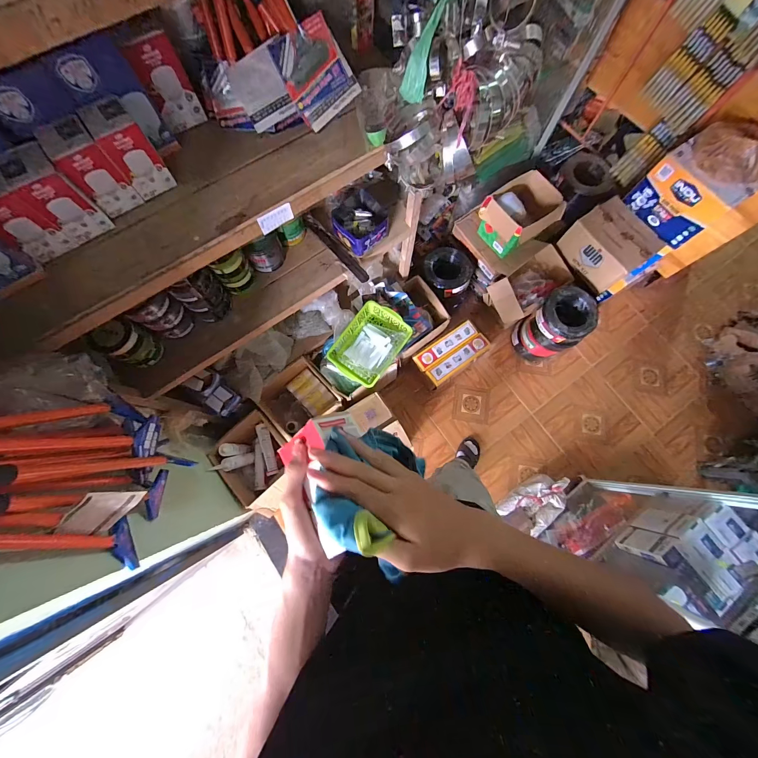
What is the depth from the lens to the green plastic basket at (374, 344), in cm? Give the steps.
Edge pixels: (396, 312), (344, 376)
Actual span across the line of sight: about 32.0 cm
Span in pixels = sqrt((396 - 344)^2 + (376 - 312)^2) = 82 px
Focal length: about 320 px
Distance = focal length * actual span / span in pixels = 320 * 32.0 / 82 = 124.9 cm
